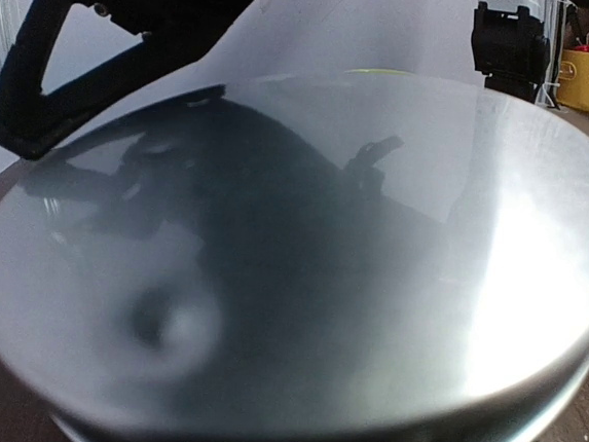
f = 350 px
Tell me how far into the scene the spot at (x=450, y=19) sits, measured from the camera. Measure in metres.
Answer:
around 0.487 metres
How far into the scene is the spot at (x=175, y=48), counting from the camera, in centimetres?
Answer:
around 9.0 centimetres
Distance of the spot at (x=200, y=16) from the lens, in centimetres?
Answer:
around 9.6 centimetres
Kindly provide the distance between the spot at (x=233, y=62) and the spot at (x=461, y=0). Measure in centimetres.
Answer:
around 40.4 centimetres
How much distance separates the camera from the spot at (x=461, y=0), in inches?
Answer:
around 18.5 inches
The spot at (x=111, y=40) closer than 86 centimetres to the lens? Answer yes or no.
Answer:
yes
